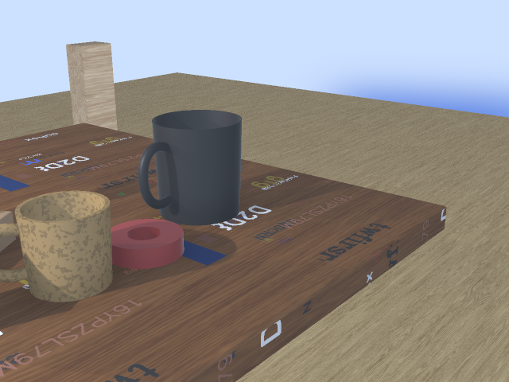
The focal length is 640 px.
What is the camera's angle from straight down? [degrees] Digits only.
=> 71
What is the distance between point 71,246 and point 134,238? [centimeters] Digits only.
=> 11
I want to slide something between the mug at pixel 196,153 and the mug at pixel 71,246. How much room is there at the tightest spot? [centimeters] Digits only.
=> 8
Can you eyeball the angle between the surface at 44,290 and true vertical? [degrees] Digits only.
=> 3
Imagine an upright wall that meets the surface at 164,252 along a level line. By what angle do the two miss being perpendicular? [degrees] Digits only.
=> 90
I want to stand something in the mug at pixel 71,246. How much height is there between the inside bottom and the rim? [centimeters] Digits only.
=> 6
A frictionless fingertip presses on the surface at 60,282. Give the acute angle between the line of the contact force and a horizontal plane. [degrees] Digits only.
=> 3
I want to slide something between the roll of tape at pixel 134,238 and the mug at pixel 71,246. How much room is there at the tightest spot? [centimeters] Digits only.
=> 1
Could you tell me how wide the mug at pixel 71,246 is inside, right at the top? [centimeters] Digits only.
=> 7
